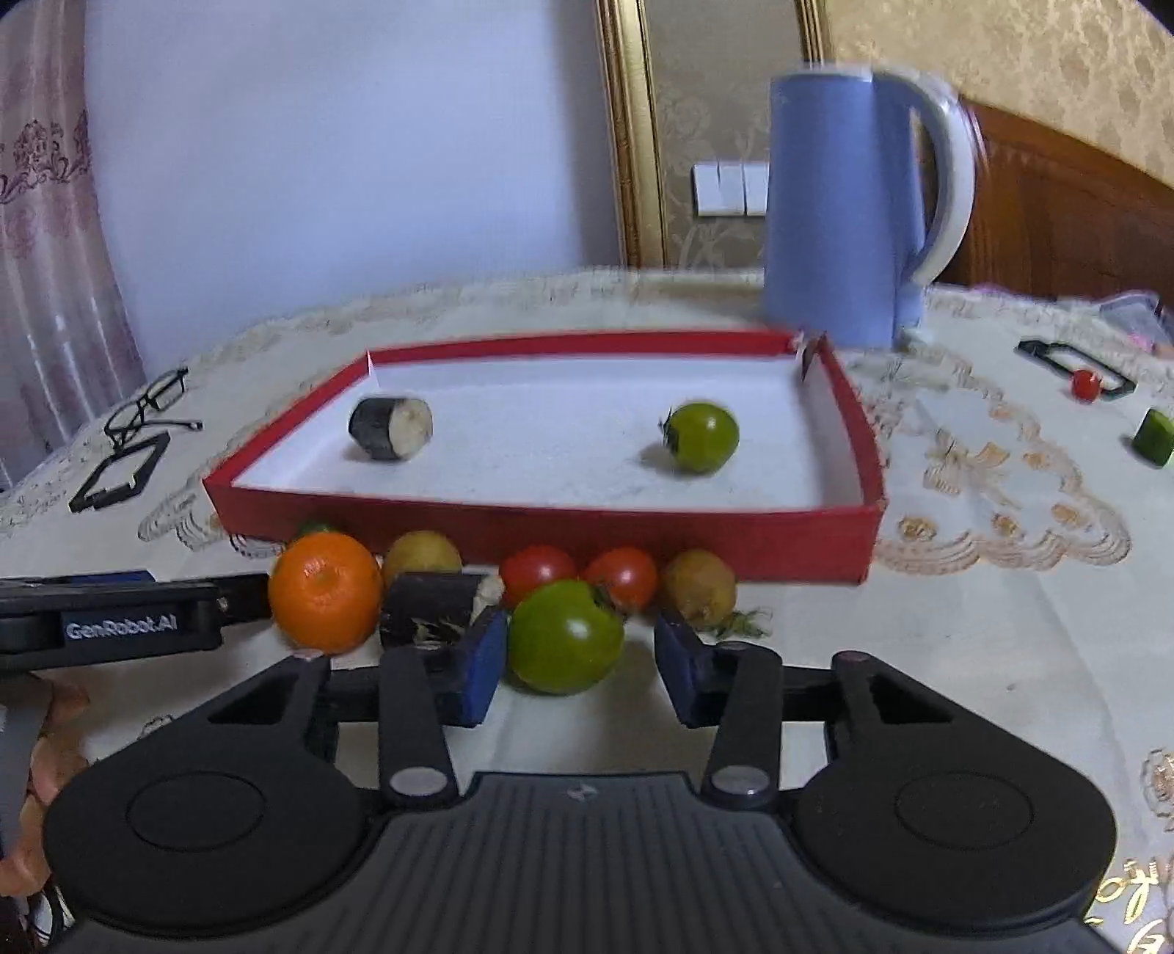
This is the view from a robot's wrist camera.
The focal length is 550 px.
1. If this photo were rotated 180 degrees, would the blue kettle end up right of centre?
no
2. Swinging the camera right or left would put the blue kettle closer to the centre of view. Which is it?
right
3. Would a depth camera at this viewpoint give the blue kettle a greater depth reading than the small red tomato at <625, 571>?
yes
4. If the green tomato at <564, 641> and the blue kettle swapped places, would the green tomato at <564, 641> look smaller to the camera afterward?
yes
